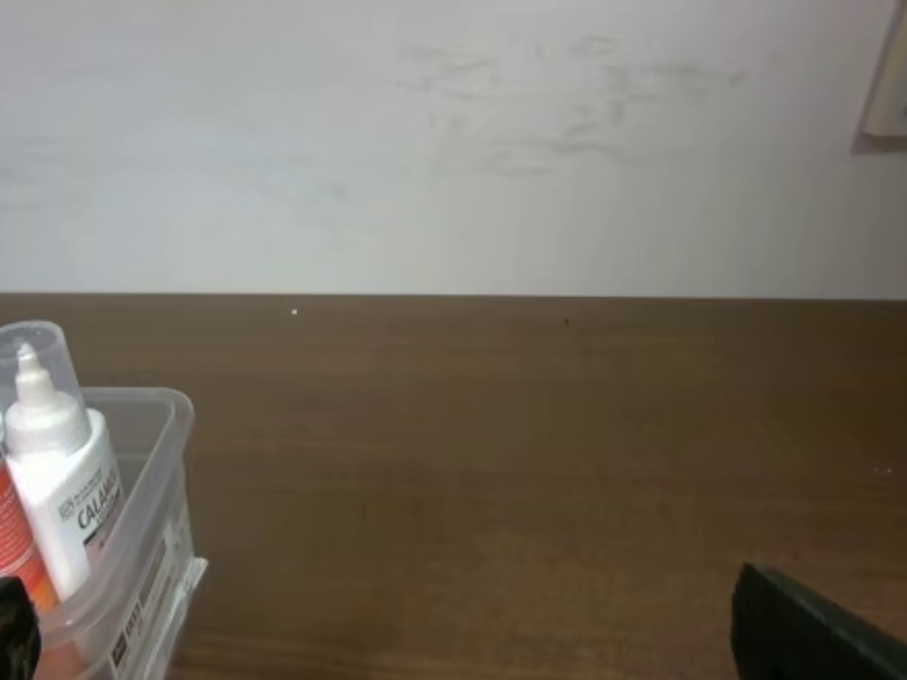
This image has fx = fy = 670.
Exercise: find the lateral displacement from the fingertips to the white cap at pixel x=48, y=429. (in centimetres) left by 10cm
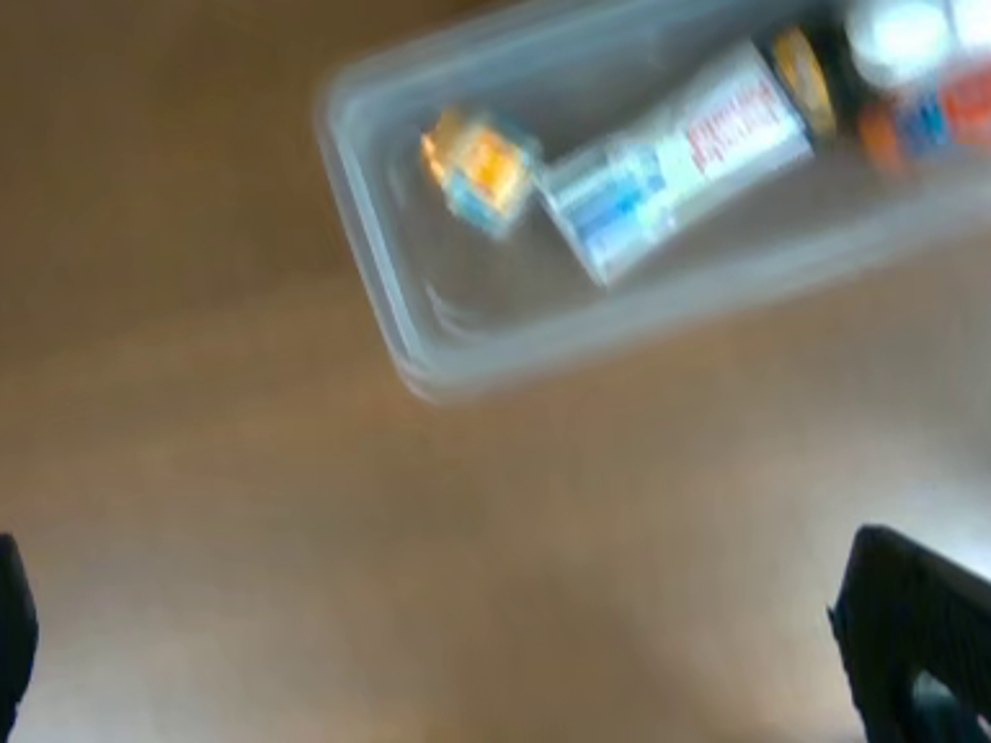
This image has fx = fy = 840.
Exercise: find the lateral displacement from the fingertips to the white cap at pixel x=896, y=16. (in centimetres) right by 18cm
